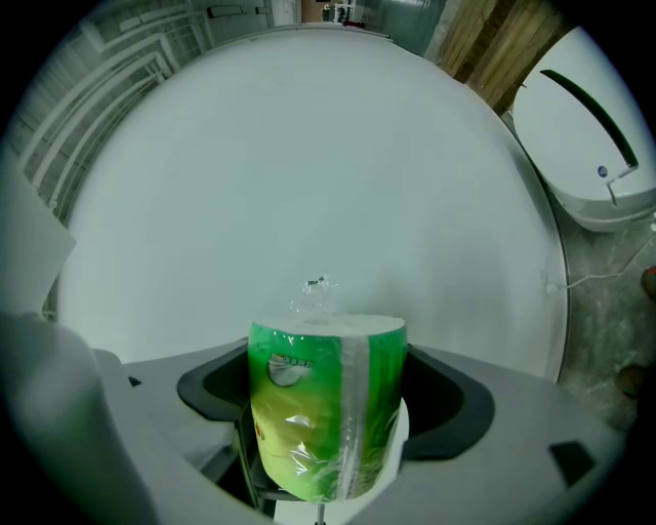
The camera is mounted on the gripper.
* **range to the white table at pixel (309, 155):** 19.8 centimeters
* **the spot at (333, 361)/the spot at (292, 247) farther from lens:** The spot at (292, 247)
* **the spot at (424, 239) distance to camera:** 18.4 centimeters
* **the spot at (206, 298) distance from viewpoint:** 15.5 centimeters
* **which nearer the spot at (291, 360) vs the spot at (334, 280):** The spot at (291, 360)
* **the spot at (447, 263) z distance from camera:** 18.0 centimeters
